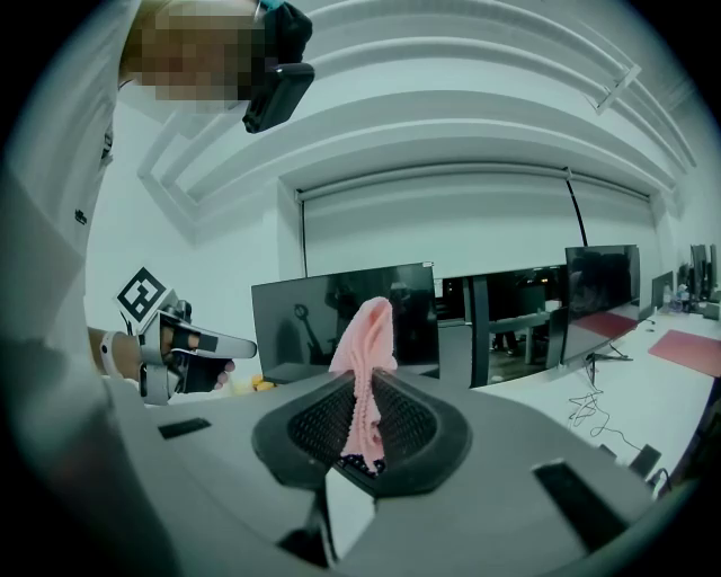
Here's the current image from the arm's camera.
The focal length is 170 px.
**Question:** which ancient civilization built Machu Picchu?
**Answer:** The Inca

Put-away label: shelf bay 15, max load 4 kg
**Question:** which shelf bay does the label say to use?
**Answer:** Bay 15

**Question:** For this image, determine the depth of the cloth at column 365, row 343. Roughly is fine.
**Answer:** Somewhere near 0.11 metres.

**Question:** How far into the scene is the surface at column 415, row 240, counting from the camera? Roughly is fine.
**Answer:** It's roughly 0.82 metres from the lens.

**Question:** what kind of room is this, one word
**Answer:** Office

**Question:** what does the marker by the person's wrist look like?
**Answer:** It's a black and white square pattern, like a fiducial tag.

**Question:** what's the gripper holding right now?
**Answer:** A pink cloth

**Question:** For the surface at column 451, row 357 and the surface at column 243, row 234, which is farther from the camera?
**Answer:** It's the surface at column 243, row 234.

